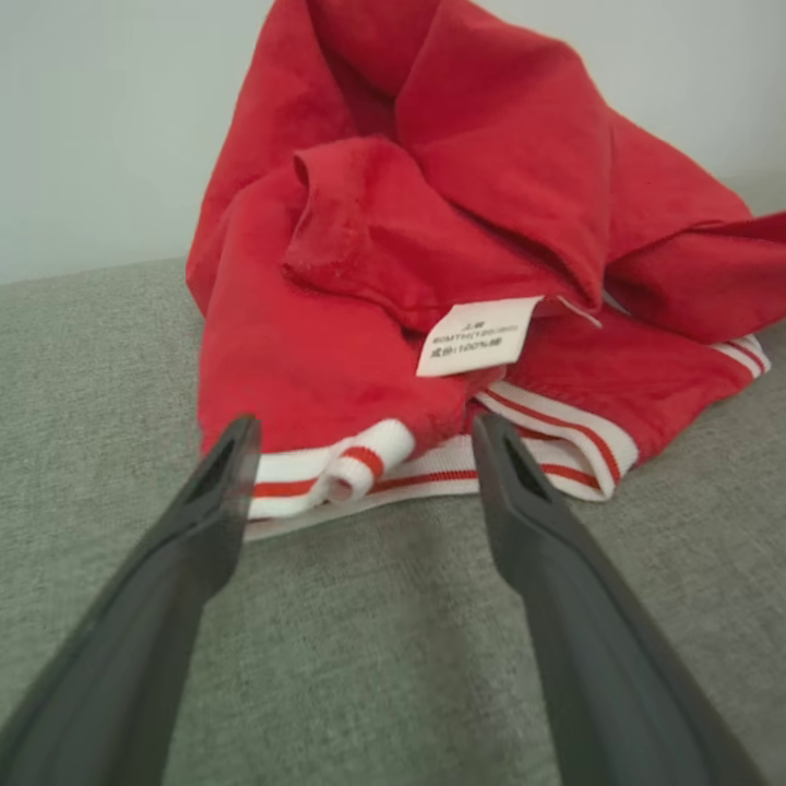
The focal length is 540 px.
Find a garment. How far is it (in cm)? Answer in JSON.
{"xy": [426, 240], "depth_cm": 12.5}
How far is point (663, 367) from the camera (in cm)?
16.0
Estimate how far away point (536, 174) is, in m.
0.131
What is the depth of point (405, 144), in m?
0.154
